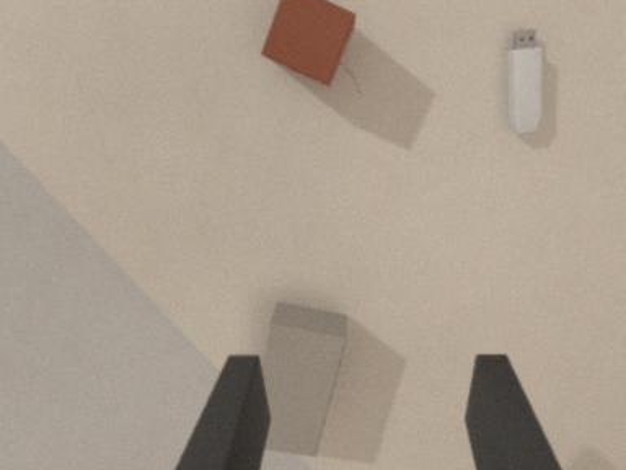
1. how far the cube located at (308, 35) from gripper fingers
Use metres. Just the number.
0.113
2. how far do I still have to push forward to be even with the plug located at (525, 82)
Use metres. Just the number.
0.109
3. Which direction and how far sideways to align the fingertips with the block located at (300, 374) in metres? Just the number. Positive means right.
-0.028
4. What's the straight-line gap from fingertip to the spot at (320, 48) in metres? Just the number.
0.110
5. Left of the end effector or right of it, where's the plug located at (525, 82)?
right
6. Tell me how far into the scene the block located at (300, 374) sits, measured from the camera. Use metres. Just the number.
0.180
